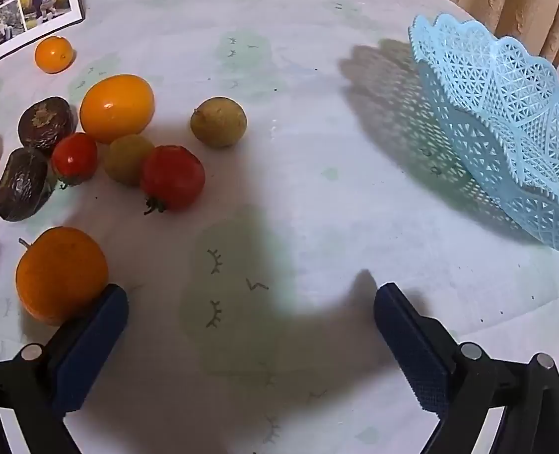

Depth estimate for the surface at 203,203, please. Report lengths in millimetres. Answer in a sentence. The surface at 203,203 sits about 135 millimetres away.
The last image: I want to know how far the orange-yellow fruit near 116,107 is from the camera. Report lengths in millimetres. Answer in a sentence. I'd say 131 millimetres.
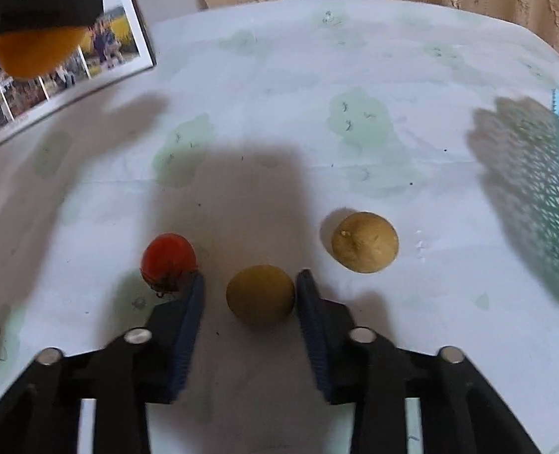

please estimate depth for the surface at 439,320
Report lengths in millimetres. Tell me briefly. Close to 113 millimetres.
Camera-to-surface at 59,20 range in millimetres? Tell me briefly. Maybe 63 millimetres.
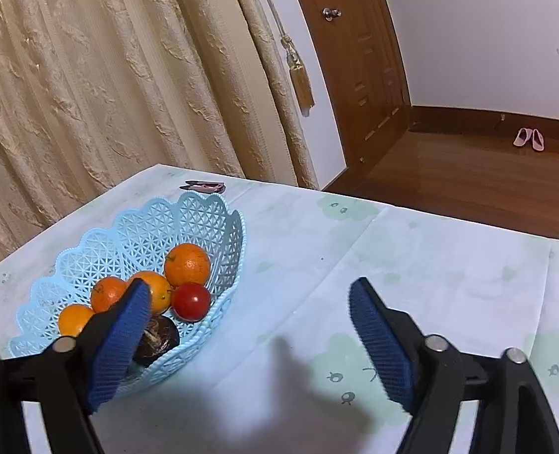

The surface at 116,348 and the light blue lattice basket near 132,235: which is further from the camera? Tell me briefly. Probably the light blue lattice basket near 132,235.
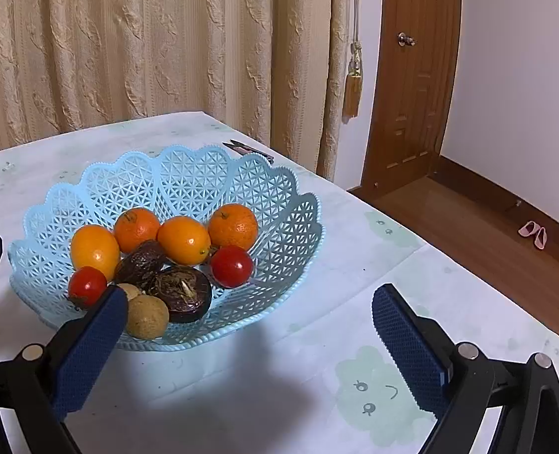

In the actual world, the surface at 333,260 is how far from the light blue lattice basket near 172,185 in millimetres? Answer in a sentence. It's about 161 millimetres.
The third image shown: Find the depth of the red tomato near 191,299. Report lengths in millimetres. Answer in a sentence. That's 203 millimetres.
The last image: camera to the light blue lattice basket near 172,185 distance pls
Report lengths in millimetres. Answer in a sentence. It's 271 millimetres away.
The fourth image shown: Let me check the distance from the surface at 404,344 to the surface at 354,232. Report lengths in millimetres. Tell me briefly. Best guess: 190 millimetres.
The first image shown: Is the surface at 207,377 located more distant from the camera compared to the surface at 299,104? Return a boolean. False
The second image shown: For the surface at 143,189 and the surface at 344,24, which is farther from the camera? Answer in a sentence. The farther one is the surface at 344,24.
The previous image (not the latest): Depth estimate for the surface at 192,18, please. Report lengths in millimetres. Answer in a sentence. The surface at 192,18 sits about 723 millimetres away.
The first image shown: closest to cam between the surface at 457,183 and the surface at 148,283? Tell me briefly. The surface at 148,283, I think.
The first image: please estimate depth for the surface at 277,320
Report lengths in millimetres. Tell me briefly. 112 millimetres from the camera.
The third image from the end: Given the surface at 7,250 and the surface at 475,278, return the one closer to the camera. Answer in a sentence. It's the surface at 475,278.
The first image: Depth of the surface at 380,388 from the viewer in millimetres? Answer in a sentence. That's 100 millimetres.
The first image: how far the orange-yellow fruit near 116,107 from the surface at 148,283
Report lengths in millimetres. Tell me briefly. Close to 90 millimetres.
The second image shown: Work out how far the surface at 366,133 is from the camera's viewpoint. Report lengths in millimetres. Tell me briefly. Estimated at 184 millimetres.
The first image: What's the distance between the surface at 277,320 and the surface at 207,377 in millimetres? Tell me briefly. Straight line: 34 millimetres.
